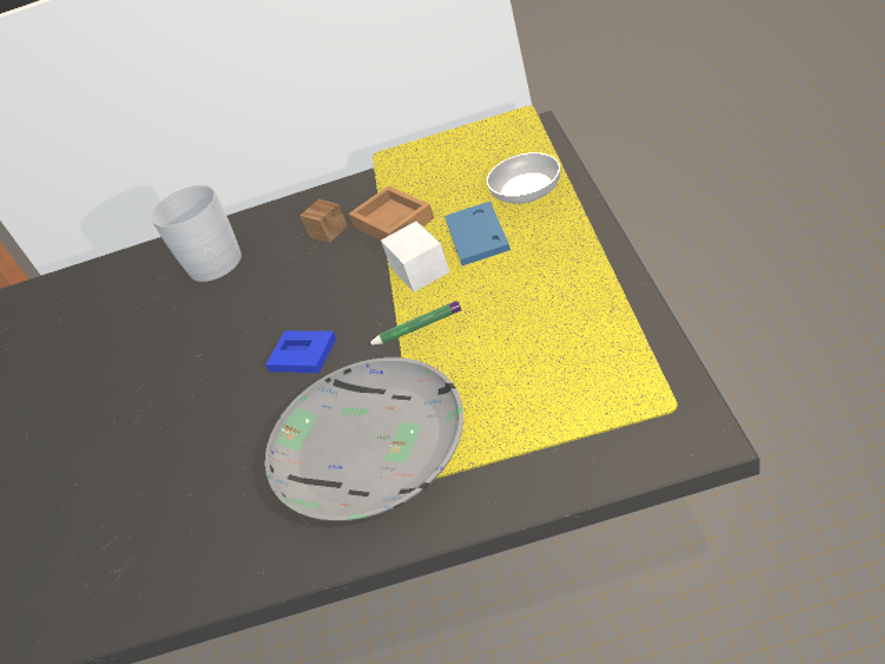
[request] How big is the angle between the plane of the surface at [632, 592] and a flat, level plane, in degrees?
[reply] 0
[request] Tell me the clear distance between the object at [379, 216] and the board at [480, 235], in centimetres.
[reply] 2.2
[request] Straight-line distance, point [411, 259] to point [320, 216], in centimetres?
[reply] 20.8
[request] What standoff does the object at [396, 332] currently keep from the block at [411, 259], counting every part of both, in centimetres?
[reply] 6.1
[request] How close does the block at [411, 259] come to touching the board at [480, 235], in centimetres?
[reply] 1.8
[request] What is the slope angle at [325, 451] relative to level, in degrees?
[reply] 0
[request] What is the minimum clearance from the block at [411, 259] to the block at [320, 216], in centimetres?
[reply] 13.2
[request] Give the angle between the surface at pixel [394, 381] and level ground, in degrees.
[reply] 22
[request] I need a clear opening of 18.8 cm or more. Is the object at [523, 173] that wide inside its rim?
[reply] No.
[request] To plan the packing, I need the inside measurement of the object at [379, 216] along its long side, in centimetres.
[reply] 7.9
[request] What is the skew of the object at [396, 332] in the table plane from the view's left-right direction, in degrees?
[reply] 19
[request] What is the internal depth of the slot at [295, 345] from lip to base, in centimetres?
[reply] 1.0
